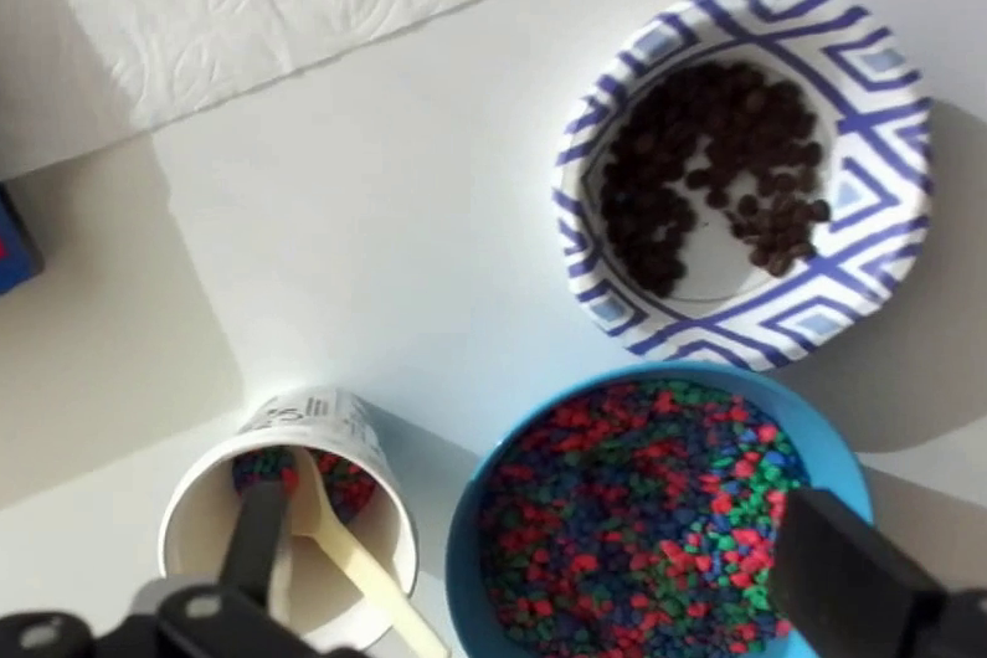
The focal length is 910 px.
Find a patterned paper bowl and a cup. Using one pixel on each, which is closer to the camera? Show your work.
Patterned paper bowl: at (740, 318), depth ~ 39.8 cm
Cup: at (309, 420), depth ~ 35.1 cm
Comparison: 35.1 < 39.8
Answer: cup
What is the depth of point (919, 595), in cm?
12.4
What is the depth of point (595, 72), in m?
0.379
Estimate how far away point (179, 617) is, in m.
0.112
